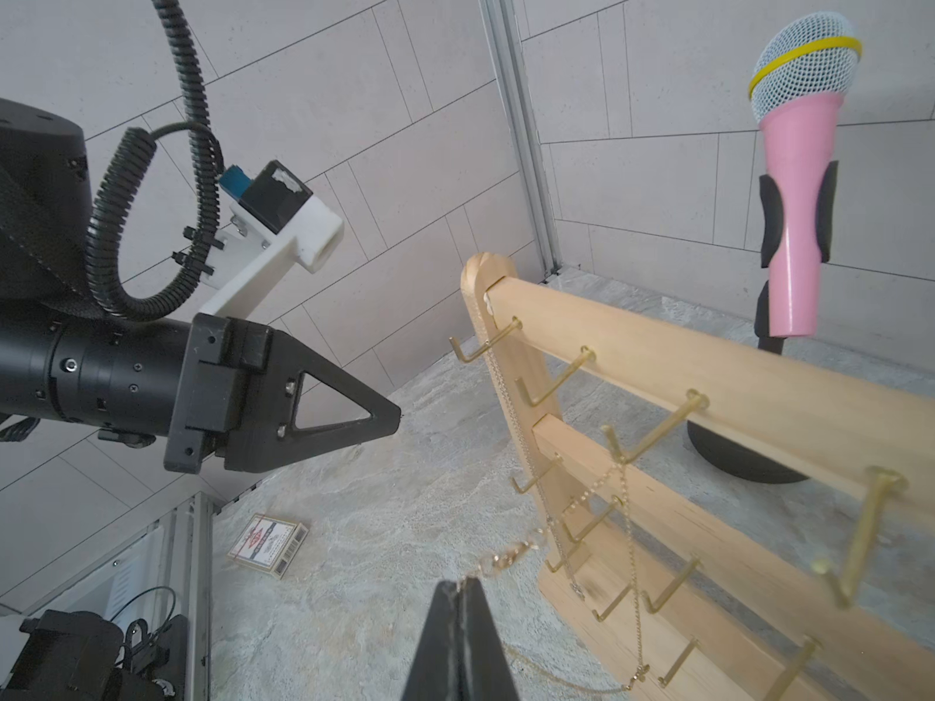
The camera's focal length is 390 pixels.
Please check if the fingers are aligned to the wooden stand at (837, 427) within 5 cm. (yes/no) No.
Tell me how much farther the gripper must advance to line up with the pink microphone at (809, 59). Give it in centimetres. 21.6 cm.
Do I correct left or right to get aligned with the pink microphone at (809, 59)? Right.
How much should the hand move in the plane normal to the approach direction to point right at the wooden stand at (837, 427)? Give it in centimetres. Right: 8.6 cm; up: 3.8 cm.
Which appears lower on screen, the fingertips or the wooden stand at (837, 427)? The fingertips.
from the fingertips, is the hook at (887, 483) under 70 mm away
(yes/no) No.
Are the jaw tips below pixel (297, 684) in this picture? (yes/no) No.
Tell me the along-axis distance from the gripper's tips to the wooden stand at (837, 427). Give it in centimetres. 1.2 cm.
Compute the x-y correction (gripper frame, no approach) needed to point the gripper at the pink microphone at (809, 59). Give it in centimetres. Right: 20.1 cm; up: 13.7 cm.
